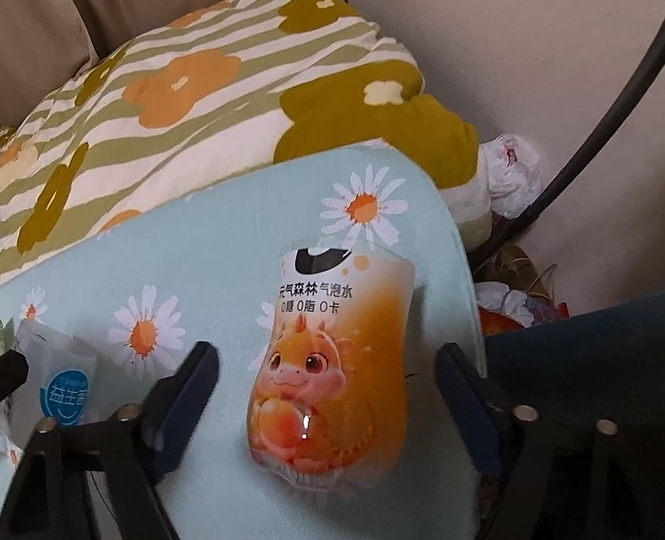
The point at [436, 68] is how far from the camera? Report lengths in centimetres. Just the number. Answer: 64.2
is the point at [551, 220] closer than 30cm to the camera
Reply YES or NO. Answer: NO
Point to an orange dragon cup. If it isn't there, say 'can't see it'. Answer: [334, 366]
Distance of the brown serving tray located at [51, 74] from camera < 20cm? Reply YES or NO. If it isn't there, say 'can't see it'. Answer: can't see it
